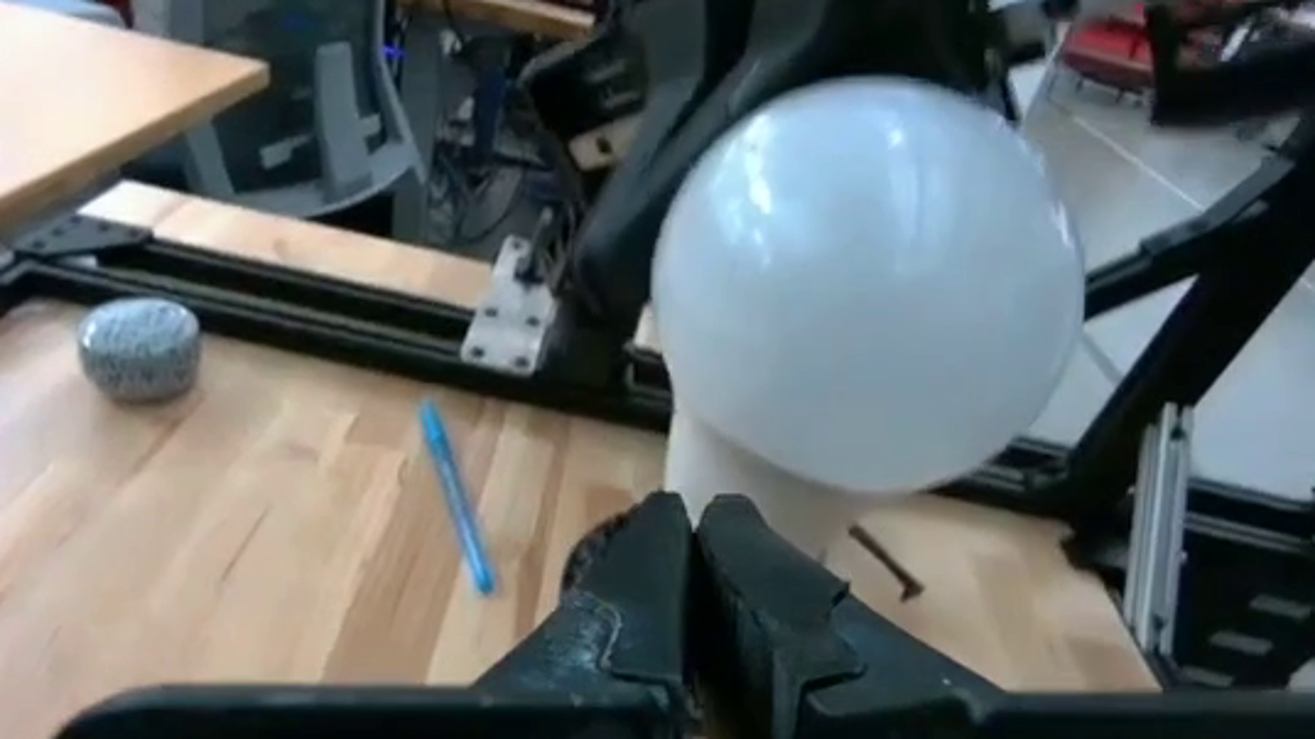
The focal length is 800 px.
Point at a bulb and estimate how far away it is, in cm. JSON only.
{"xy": [867, 286], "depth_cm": 10.6}
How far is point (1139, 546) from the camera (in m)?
0.497
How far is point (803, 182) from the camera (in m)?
0.111
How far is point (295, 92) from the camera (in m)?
1.339
